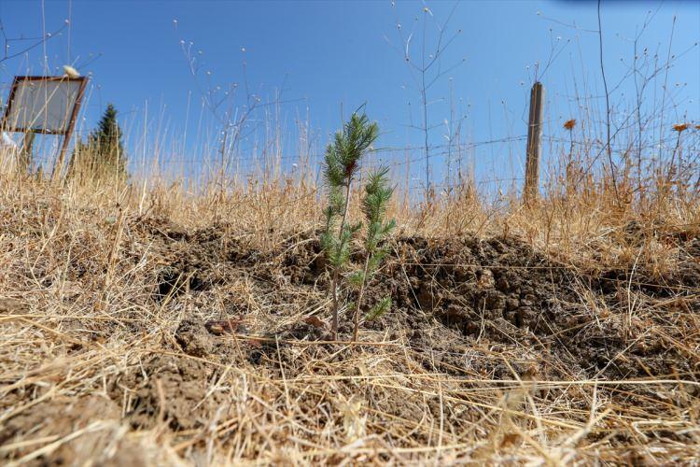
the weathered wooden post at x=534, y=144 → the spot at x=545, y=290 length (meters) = 1.83
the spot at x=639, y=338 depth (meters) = 1.59
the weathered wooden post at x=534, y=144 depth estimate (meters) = 3.27
